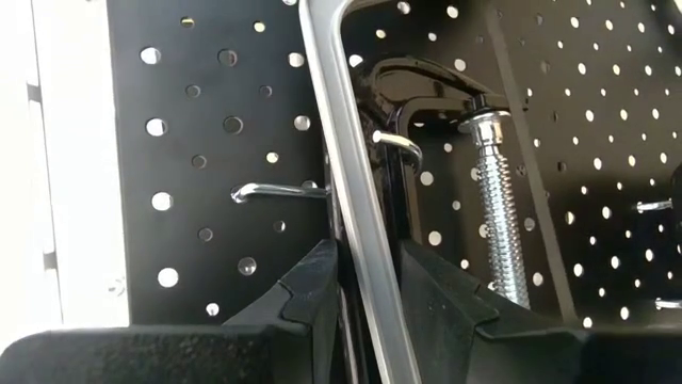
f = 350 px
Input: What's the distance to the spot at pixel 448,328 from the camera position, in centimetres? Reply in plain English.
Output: The spot at pixel 448,328 is at a depth of 7 cm.
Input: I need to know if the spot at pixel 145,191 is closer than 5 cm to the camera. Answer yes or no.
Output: No.
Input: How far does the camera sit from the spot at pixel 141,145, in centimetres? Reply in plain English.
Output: In camera coordinates, the spot at pixel 141,145 has a depth of 12 cm.
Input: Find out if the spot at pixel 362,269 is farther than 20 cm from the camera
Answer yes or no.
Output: No.
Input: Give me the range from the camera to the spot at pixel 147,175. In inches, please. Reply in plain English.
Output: Seen from the camera, the spot at pixel 147,175 lies at a depth of 5 in.
